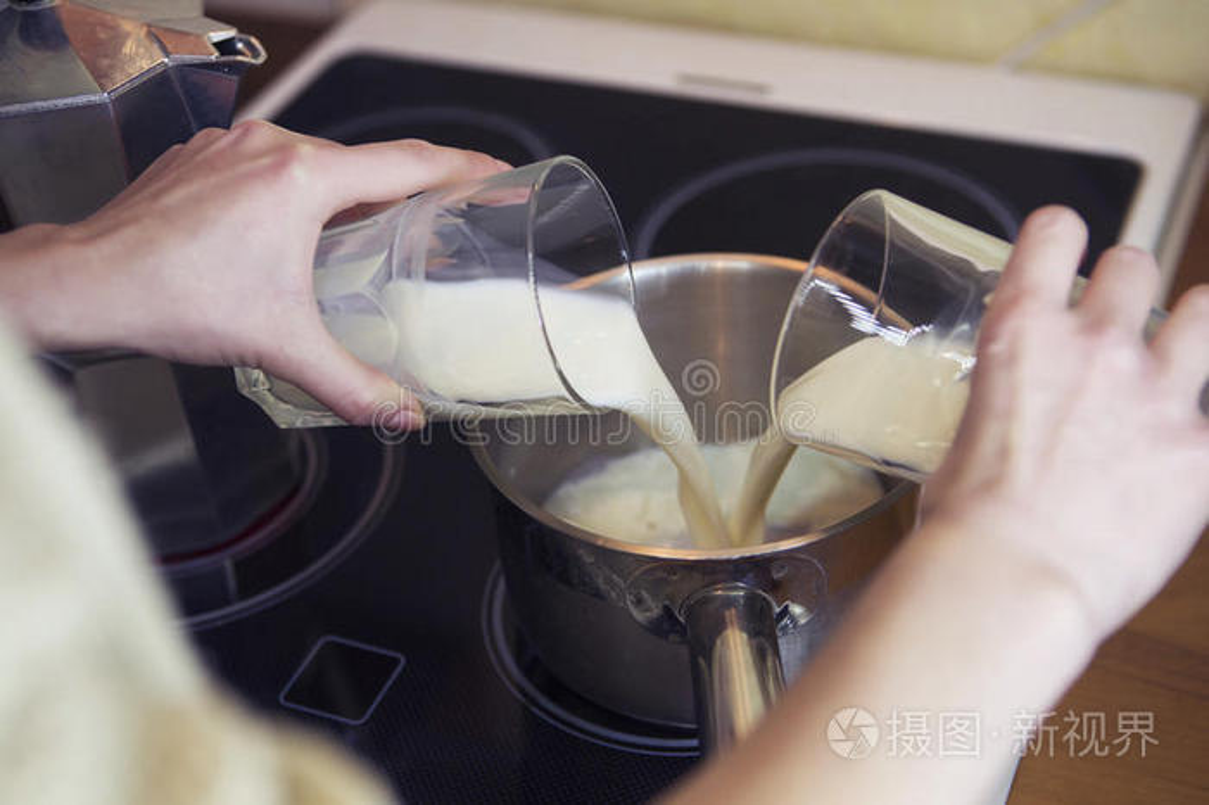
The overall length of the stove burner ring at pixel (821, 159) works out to 7.0 inches.
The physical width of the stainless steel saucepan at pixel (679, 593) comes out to 6.4 inches.
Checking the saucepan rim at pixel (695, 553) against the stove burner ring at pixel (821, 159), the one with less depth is the saucepan rim.
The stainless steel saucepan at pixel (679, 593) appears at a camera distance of 24.8 inches.
